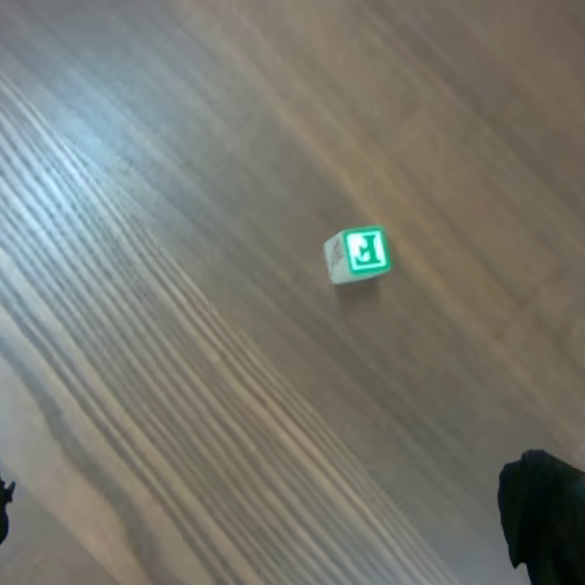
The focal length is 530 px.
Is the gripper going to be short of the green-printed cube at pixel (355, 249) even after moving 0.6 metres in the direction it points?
No
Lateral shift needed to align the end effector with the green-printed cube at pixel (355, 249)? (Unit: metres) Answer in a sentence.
Centering the tool tip on the green-printed cube at pixel (355, 249) calls for a sideways translation of 0.059 metres right.
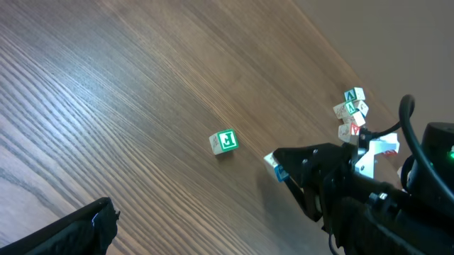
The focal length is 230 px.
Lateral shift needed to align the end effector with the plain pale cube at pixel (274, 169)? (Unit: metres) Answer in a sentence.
Centering the tool tip on the plain pale cube at pixel (274, 169) calls for a sideways translation of 0.068 metres right.
